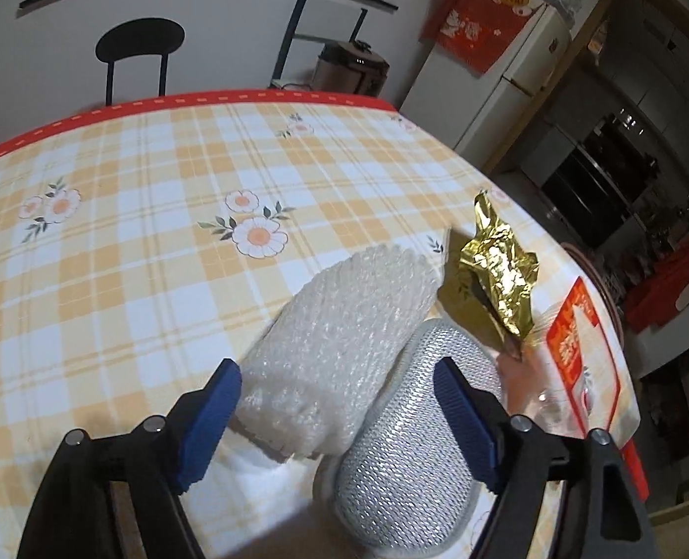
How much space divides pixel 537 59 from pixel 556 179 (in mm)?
2014

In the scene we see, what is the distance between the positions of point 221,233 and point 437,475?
0.682ft

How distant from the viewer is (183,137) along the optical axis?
246mm

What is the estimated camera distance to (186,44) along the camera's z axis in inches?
28.97

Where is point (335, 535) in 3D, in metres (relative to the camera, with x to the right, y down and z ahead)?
(-0.004, 0.135, 0.119)

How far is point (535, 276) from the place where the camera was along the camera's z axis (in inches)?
11.37

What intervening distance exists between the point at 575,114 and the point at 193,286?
3.946 meters

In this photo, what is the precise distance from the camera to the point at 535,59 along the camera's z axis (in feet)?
3.163

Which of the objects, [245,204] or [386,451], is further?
[245,204]

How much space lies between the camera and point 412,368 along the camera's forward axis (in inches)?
6.73

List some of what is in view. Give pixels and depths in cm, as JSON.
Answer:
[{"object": "bubble-wrap roll", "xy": [343, 333], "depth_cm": 12.1}]

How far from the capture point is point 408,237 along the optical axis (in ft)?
0.881

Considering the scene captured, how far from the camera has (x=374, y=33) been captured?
1.152 meters

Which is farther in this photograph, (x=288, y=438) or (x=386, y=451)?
(x=386, y=451)

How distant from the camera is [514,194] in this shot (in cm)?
242.5

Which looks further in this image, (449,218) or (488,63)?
(488,63)

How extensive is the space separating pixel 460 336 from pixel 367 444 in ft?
0.328

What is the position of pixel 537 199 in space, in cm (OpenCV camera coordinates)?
(204.8, -85.7, 269.5)
